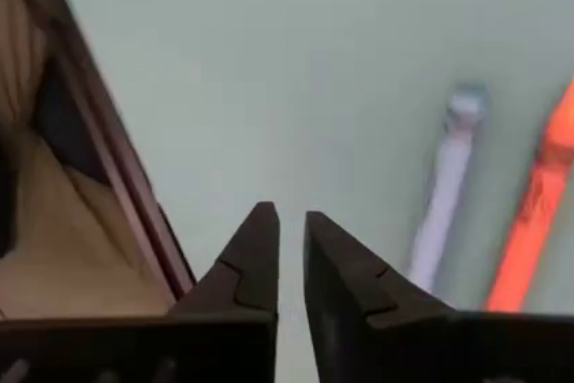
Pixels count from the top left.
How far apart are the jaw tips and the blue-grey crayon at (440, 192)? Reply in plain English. The gap is 60 millimeters.
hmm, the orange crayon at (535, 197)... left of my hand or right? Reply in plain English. That's right.
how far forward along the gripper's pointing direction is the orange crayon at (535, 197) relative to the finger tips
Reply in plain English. That'd be 21 millimeters.
